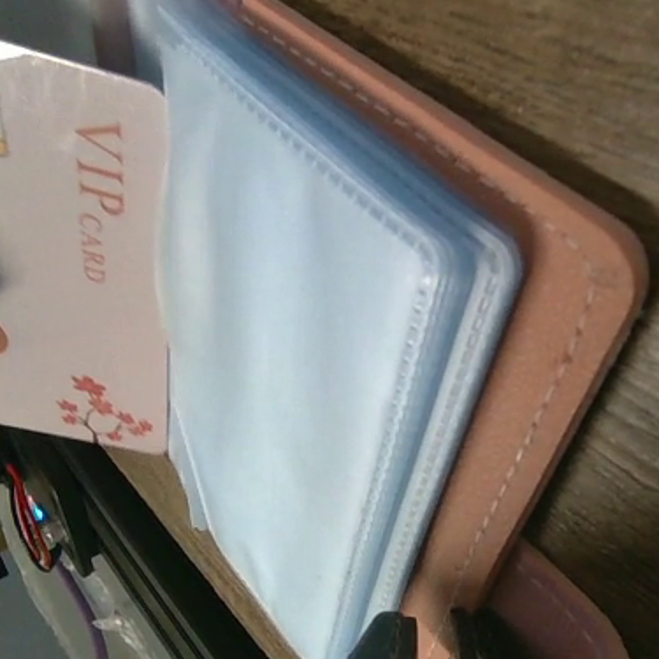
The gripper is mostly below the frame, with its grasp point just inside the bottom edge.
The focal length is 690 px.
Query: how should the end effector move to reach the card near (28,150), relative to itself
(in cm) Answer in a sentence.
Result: You'd move 6.0 centimetres to the left, 6.3 centimetres up and 3.3 centimetres forward.
